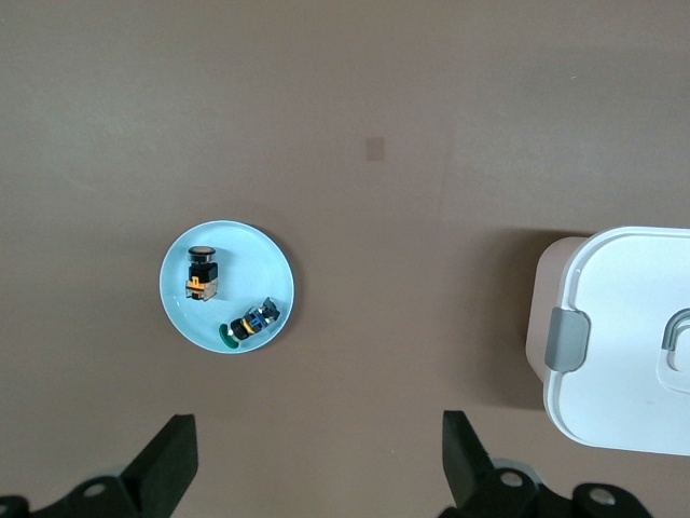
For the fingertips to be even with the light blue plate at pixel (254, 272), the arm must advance 41.5 cm.
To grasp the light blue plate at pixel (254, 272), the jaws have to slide left.
